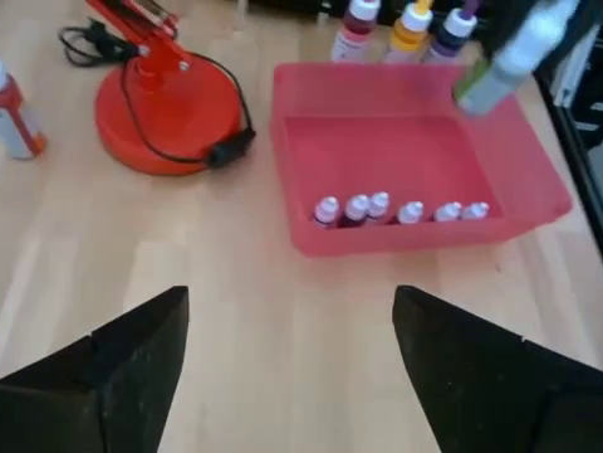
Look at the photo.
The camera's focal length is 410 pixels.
Prompt: Shifting my gaze from the white cap at (x=327, y=208) to the small whitish bottle at (x=475, y=212) in this shot, do my eyes move right or left?
A. left
B. right
Response: B

Prompt: If the robot was trying to centre the small whitish bottle at (x=475, y=212), did its aim overshoot to the right?
A. yes
B. no
Response: B

